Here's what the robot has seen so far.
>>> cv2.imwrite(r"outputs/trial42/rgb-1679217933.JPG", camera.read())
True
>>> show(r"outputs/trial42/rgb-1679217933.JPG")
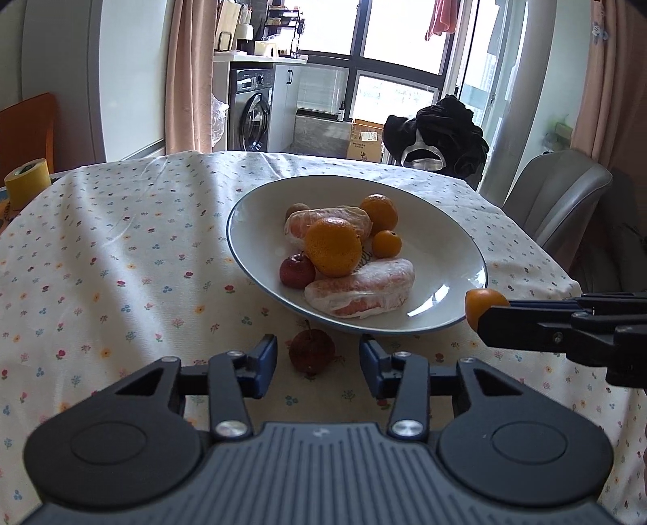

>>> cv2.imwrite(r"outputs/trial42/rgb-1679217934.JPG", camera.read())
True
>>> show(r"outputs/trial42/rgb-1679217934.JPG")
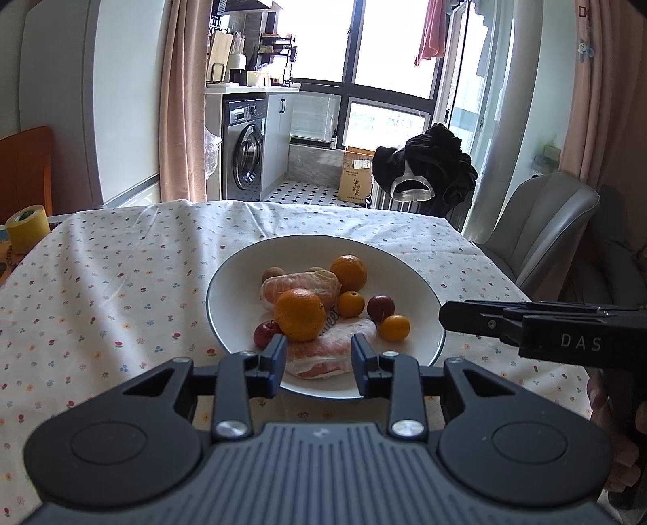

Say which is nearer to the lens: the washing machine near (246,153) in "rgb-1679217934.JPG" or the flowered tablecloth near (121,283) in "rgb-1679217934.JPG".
From the camera's viewpoint, the closer of the washing machine near (246,153) in "rgb-1679217934.JPG" and the flowered tablecloth near (121,283) in "rgb-1679217934.JPG" is the flowered tablecloth.

